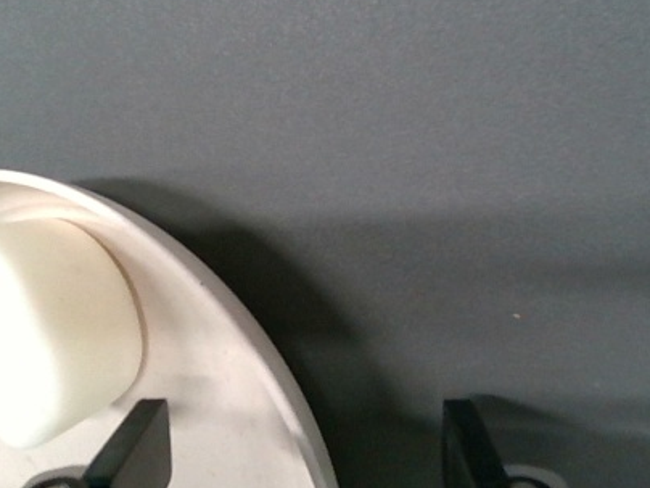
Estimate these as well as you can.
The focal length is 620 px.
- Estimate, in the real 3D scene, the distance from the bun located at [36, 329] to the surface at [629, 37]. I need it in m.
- 0.156 meters
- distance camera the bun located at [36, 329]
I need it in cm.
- 16.4 centimeters
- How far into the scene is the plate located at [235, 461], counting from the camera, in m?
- 0.185 meters
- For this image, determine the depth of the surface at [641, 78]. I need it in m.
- 0.122 meters
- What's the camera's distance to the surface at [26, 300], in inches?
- 6.4 inches
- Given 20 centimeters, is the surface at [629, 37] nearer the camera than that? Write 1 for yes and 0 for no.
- 1
